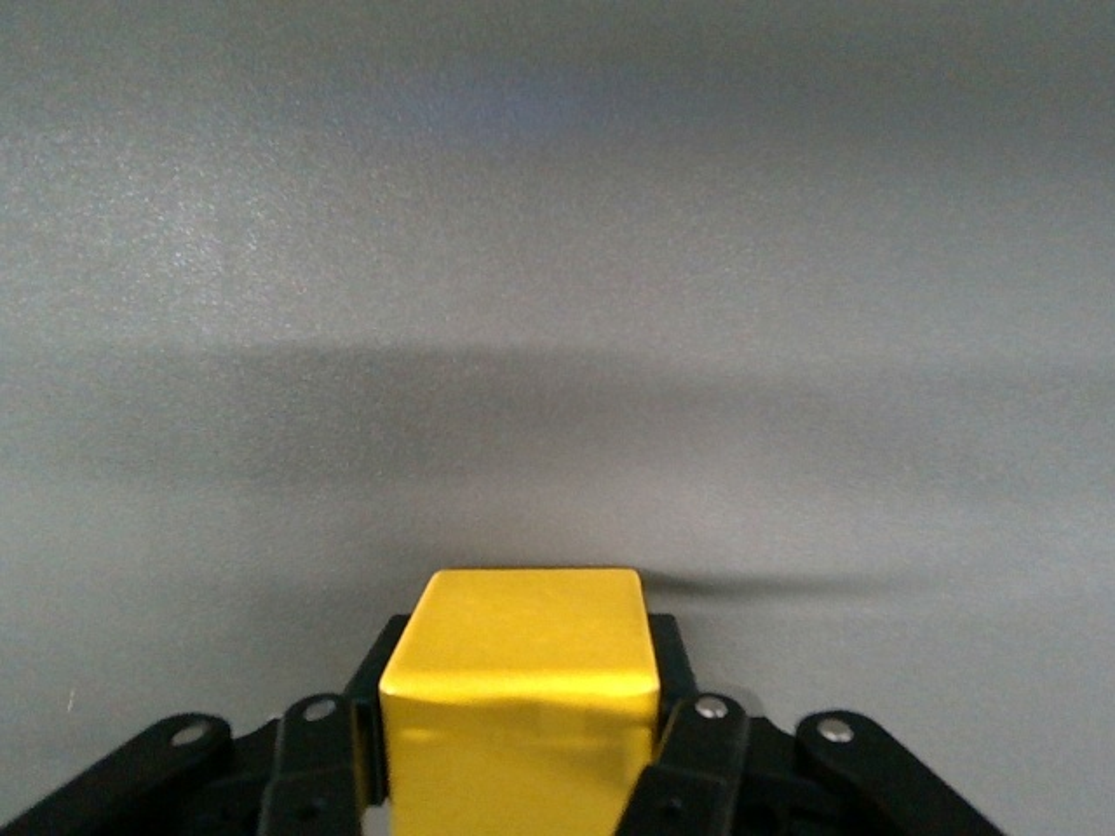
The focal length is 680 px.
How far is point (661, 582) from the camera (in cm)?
16.3
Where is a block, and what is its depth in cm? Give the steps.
Position in the image: (520, 699)
Edges: (380, 701), (659, 701)
Size in the image = 659 − 380 = 279 px
Actual size ≈ 4.7 cm
Distance from the camera = focal length × actual size ÷ size in the image = 680 × 4.7 ÷ 279 = 11.5 cm
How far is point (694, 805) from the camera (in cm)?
8.6
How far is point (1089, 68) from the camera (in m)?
0.143
